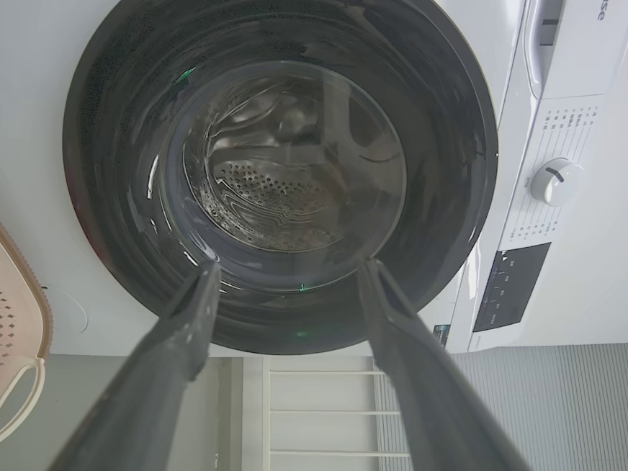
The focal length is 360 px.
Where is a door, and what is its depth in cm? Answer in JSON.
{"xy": [110, 180], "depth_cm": 42.2}
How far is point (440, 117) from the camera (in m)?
0.369
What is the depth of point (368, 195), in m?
0.469
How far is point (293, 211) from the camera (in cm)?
51.4
